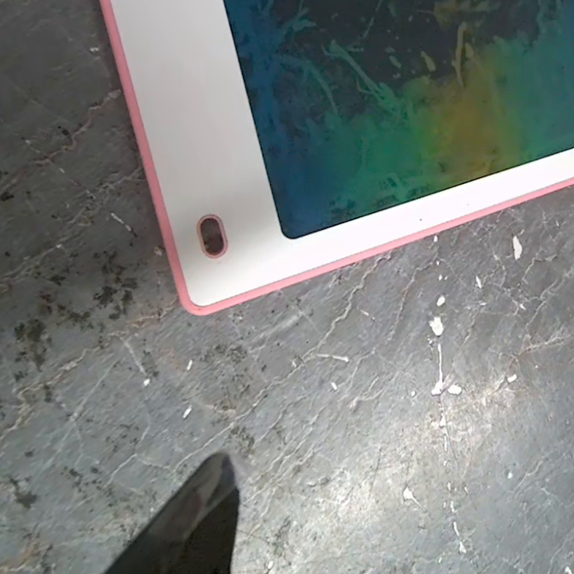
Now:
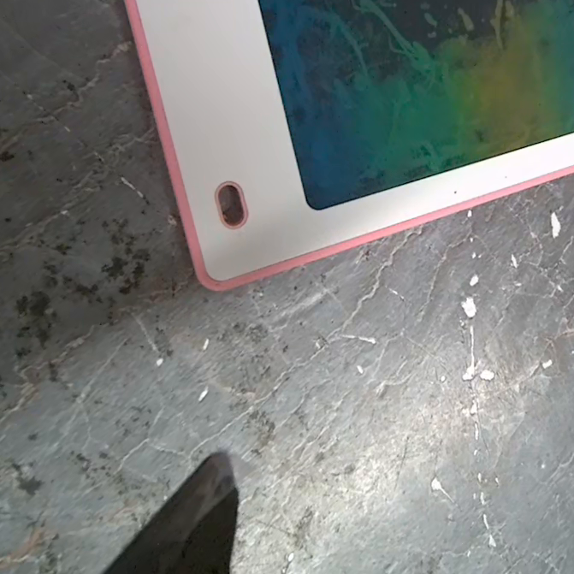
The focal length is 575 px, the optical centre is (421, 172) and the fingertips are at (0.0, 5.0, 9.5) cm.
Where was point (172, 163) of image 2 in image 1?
[158, 198]
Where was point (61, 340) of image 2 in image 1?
[55, 364]
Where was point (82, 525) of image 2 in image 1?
[74, 536]
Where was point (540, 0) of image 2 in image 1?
[497, 41]
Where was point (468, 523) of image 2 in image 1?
[439, 530]
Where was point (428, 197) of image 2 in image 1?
[395, 224]
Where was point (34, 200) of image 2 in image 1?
[31, 235]
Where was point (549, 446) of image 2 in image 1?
[515, 456]
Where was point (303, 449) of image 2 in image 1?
[281, 462]
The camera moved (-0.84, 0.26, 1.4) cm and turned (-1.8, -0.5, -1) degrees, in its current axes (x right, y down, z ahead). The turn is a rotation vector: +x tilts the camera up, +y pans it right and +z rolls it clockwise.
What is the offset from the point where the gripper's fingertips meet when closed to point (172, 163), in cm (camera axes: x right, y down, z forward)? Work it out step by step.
In image 1: (158, 198)
Lens distortion: small, but non-square pixels can throw off triangulation
Estimated depth ≈ 13.6 cm
Right of the camera = (x - centre x) × depth / focal length = (172 - 421) × 13.6 / 575 = -5.9 cm
Down from the camera = (y - centre y) × depth / focal length = (163 - 172) × 13.6 / 575 = -0.2 cm
From the fingertips = (right, down, depth) - fingertips = (-5.9, -0.2, 13.6) - (0.0, 5.0, 9.5) = (-5.9, -5.2, 4.1) cm
Between the fingers? no
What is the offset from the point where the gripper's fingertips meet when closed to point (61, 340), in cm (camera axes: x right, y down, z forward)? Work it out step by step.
In image 1: (55, 364)
Lens distortion: small
Without the rotation = (55, 364) rotated by (1.8, 0.5, 1) degrees = (62, 337)
Disparity in y = 337 - 340 = -3 px, too small to triangulate
Estimated depth ≈ 13.0 cm
Right of the camera ≈ -8.2 cm
Down from the camera ≈ 3.6 cm
From the fingertips = (right, down, depth) - fingertips = (-8.2, 3.6, 13.0) - (0.0, 5.0, 9.5) = (-8.2, -1.4, 3.5) cm
Between the fingers? no
